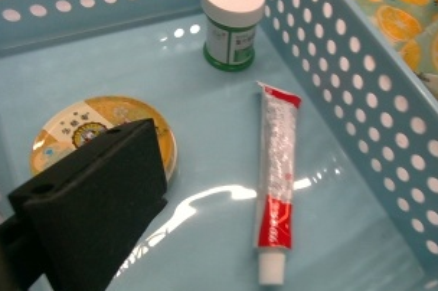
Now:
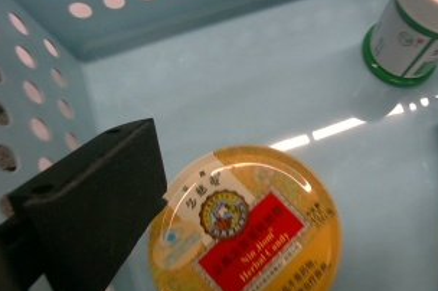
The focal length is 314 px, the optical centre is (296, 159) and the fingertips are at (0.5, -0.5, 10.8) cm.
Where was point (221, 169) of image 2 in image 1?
[89, 110]
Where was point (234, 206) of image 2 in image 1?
[98, 131]
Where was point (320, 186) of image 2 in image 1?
[159, 117]
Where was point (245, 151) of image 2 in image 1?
[108, 99]
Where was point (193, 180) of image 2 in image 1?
[68, 118]
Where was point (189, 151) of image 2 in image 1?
[66, 102]
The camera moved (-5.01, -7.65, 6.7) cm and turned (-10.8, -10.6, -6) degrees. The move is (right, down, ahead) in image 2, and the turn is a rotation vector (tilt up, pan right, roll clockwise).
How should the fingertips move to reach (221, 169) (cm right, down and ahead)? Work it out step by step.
Same point in image 1: (89, 110)
Lens distortion: small
Corrected for the turn = (89, 110) rotated by (10.8, 10.6, 6) degrees = (165, 37)
Parallax in y = 37 − 169 = -132 px
Pixels from centre = 37 − 159 = -122 px
Depth = (focal length × move down − pixels from centre × move ahead) / parallax = (314 × (-7.65) − (-122) × 6.7) / (-132) = (-2402.1 − (-817.4)) / (-132) = -1584.7 / (-132) = 12.0 cm
Right of the camera = (x − centre x) × depth / focal length = (221 − 296) × 12.0 / 314 = -2.9 cm
Down from the camera = (y − centre y) × depth / focal length = (169 − 159) × 12.0 / 314 = 0.4 cm
Offset = (right, down, depth) − fingertips = (-2.9, 0.4, 12.0) − (0.5, -0.5, 10.8) = (-3.4, 0.9, 1.2) cm
If I closed now, would that point be between the fingertips? maybe
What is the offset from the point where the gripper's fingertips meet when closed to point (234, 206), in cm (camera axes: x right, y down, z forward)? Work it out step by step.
Same point in image 1: (98, 131)
Lens distortion: small
Corrected for the turn = (98, 131) rotated by (10.8, 10.6, 6) degrees = (172, 58)
Parallax in y = 58 − 206 = -148 px
Pixels from centre = 58 − 159 = -101 px
Depth = (focal length × move down − pixels from centre × move ahead) / parallax = (314 × (-7.65) − (-101) × 6.7) / (-148) = (-2402.1 − (-676.7)) / (-148) = -1725.4 / (-148) = 11.7 cm
Right of the camera = (x − centre x) × depth / focal length = (234 − 296) × 11.7 / 314 = -2.3 cm
Down from the camera = (y − centre y) × depth / focal length = (206 − 159) × 11.7 / 314 = 1.8 cm
Offset = (right, down, depth) − fingertips = (-2.3, 1.8, 11.7) − (0.5, -0.5, 10.8) = (-2.8, 2.3, 0.9) cm
If I closed now, would that point be between the fingertips? no
